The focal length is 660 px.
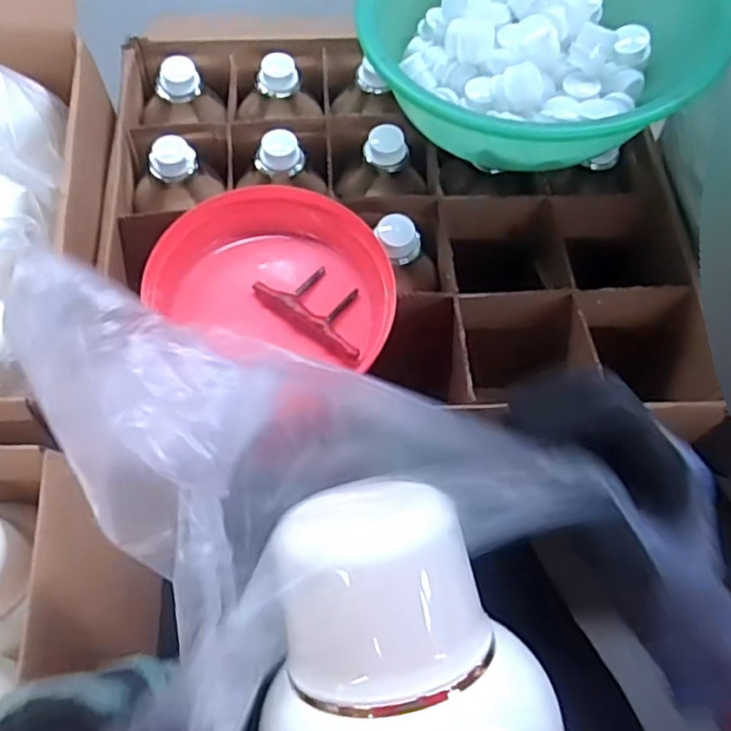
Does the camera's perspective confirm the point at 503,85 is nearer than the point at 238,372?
No

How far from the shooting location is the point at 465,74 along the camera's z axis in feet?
2.370

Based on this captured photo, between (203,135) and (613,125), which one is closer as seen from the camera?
(613,125)

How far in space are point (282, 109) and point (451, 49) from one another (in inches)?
8.28

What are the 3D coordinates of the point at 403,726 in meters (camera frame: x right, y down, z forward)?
(0.014, 0.143, 0.265)

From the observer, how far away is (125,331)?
252 mm

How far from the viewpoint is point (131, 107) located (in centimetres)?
77.2

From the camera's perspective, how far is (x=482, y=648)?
27.6cm

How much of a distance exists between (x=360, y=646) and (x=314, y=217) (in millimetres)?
462

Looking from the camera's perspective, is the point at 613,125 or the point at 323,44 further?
the point at 323,44

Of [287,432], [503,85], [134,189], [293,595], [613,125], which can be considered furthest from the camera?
[134,189]

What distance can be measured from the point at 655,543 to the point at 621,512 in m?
0.018

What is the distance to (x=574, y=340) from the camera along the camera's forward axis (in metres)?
0.688

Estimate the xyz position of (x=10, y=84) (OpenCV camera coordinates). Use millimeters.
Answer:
(-342, -270, 608)

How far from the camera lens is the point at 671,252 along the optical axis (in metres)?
0.737

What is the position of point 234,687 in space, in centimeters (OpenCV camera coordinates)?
(-5.2, 12.7, 25.8)

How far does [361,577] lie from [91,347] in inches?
5.58

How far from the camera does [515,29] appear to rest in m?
0.719

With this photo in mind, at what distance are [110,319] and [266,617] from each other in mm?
140

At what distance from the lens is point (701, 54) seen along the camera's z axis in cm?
66.5

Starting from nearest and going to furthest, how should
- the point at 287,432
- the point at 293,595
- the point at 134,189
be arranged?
the point at 293,595
the point at 287,432
the point at 134,189

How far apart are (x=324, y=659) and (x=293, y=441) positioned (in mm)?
91

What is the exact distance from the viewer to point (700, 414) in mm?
634
